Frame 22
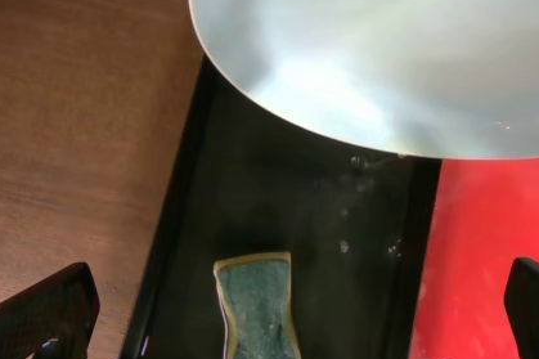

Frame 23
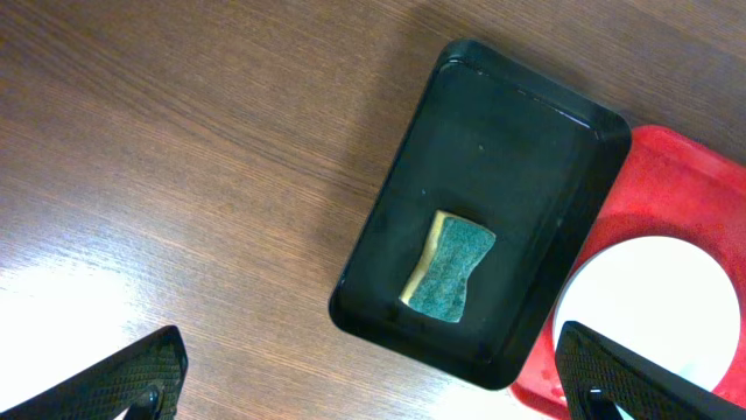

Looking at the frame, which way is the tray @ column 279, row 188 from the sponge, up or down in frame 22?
up
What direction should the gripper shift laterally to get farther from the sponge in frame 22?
right
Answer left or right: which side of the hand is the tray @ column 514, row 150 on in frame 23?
right
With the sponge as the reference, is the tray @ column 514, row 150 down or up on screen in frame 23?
up
